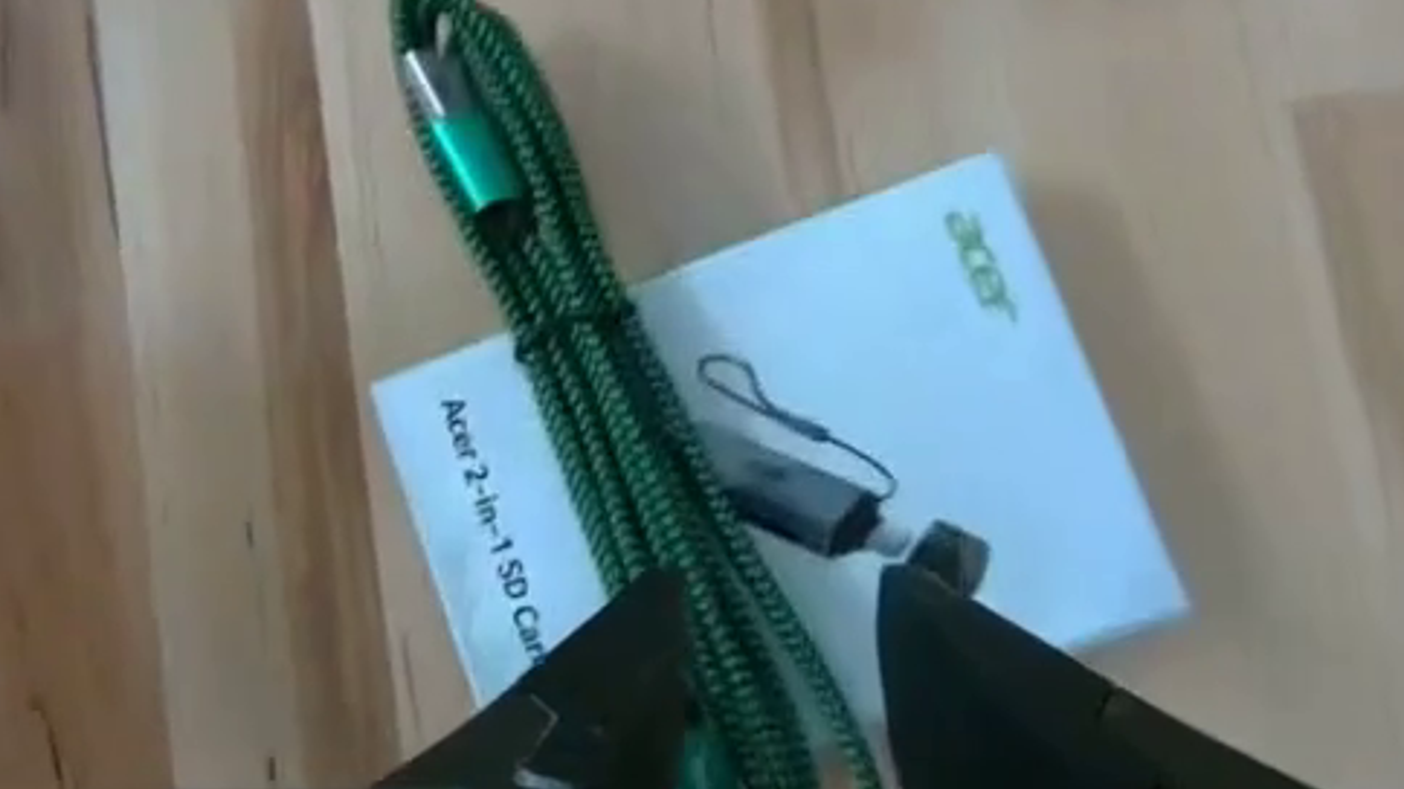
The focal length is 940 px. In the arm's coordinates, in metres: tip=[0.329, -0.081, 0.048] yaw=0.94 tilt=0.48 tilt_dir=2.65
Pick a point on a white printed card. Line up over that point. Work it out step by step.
White printed card: pixel (944, 358)
Where the gripper would land: (797, 603)
Offset right in the picture ≈ 0.025 m
Offset up in the picture ≈ 0.040 m
Picture right, in the arm's axes = (cos(yaw), sin(yaw)) = (cos(0.94), sin(0.94)) = (0.590, 0.808)
Picture up, in the arm's axes = (-sin(yaw), cos(yaw)) = (-0.808, 0.590)
Move = offset right · picture right + offset up · picture up = 0.025 · (0.590, 0.808) + 0.040 · (-0.808, 0.590) = (-0.018, 0.044) m
Target = tip + move = (0.329, -0.081) + (-0.018, 0.044) = (0.311, -0.037) m
Length of the move = √((-0.018)² + 0.044²) = 0.048 m
Lined up already (within 0.02 m)? 0.048 ≥ 0.02, so no
